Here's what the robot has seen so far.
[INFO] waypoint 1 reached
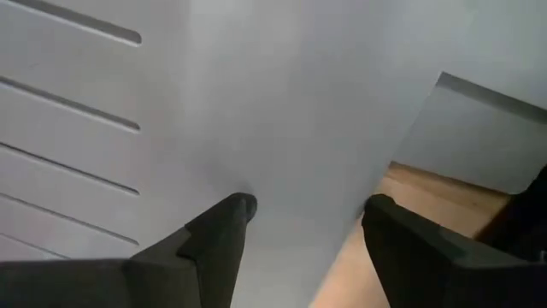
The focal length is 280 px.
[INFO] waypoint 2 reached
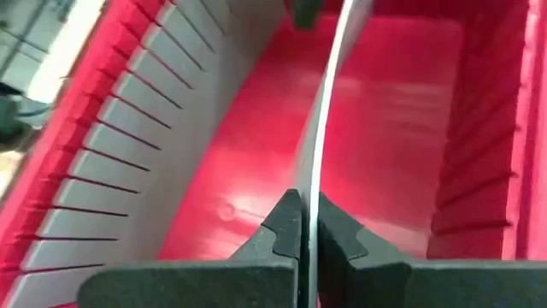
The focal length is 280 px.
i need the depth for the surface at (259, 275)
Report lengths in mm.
36 mm
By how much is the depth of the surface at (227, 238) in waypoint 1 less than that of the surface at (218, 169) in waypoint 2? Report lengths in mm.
340 mm
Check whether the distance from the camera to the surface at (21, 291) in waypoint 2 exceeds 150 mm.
yes
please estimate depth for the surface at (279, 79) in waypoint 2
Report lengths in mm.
452 mm
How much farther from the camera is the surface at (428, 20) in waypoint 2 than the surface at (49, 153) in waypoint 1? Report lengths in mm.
291 mm
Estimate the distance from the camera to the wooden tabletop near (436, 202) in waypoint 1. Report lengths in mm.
99 mm
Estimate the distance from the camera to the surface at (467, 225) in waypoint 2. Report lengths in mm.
226 mm
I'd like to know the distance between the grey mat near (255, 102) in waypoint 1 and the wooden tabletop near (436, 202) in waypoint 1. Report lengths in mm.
73 mm
